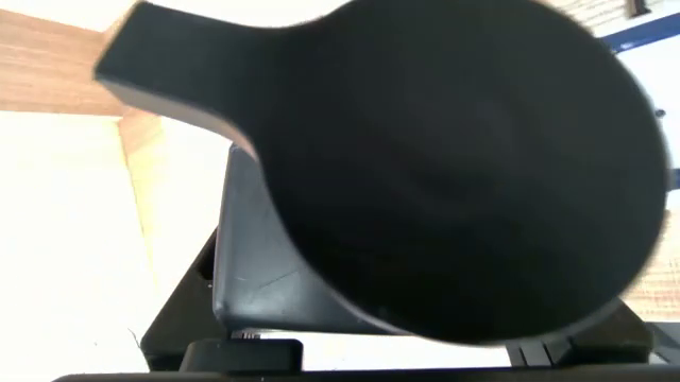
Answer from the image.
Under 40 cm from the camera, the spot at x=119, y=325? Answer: No.
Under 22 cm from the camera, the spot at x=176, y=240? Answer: No.
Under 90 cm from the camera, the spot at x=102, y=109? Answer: Yes.
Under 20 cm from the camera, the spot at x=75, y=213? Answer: No.
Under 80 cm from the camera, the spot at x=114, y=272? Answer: Yes.
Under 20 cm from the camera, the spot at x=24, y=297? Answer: No.
